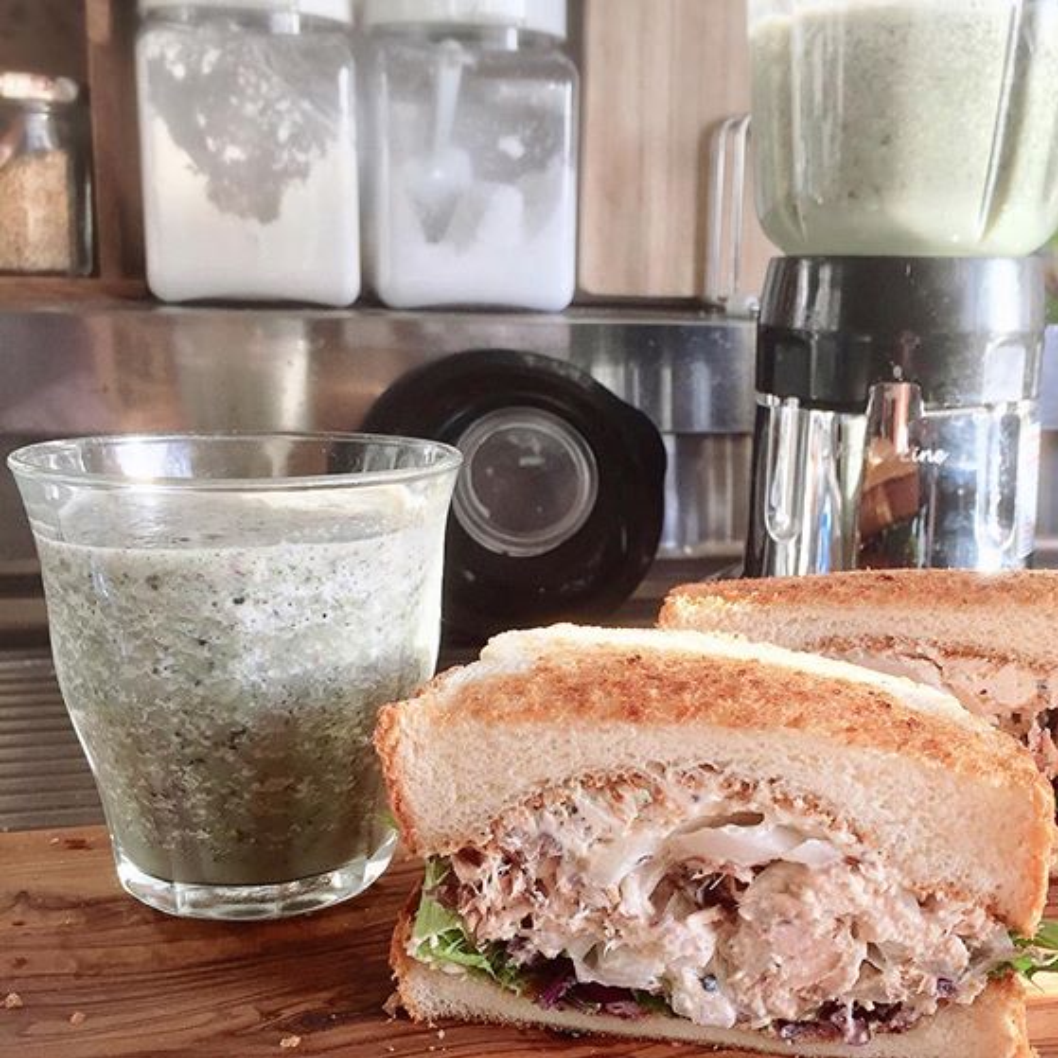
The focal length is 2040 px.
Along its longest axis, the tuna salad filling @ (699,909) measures 0.104 m.
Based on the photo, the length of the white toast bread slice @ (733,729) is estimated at 0.120 m.
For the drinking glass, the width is 0.089 m.
